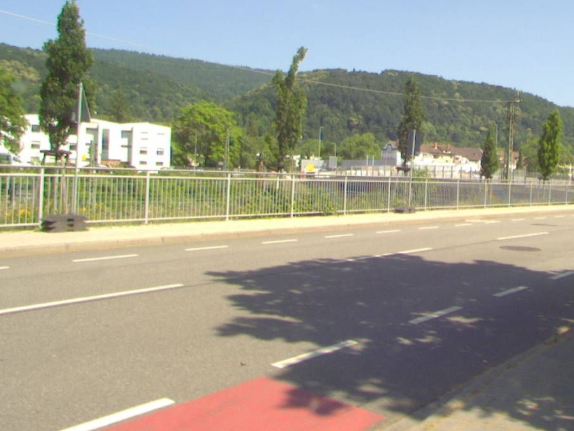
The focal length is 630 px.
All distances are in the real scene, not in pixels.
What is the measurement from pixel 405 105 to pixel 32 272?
19.2m

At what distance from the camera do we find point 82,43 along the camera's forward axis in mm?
16003

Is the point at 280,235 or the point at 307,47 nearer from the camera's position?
the point at 280,235

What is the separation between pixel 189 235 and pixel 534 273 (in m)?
7.73

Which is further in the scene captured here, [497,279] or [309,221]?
[309,221]

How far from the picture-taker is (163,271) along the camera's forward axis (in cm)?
923

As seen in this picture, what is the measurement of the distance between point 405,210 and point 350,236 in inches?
323

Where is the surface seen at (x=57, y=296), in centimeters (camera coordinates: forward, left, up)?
(748, 243, -83)

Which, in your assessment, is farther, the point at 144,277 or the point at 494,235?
the point at 494,235

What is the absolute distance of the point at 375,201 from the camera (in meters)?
25.4

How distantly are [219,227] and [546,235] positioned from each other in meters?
8.44

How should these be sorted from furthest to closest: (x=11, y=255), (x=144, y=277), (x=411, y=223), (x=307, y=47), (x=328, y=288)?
(x=307, y=47) > (x=411, y=223) > (x=11, y=255) > (x=144, y=277) > (x=328, y=288)

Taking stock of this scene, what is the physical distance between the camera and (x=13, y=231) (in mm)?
13043

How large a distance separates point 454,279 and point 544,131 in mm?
29744

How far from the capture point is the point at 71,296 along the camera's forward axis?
24.1ft

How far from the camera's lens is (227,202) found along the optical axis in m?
21.1

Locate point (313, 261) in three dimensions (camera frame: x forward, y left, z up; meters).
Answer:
(10.42, -0.47, -0.72)

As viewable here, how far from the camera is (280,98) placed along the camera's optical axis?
68.8ft

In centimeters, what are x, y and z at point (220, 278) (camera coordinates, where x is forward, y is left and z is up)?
(874, 83, -79)

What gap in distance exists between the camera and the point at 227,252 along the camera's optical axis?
37.8 ft

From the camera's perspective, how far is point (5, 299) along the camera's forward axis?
23.7ft

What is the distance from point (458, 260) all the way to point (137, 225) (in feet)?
24.9

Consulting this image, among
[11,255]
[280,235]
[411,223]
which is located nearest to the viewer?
[11,255]
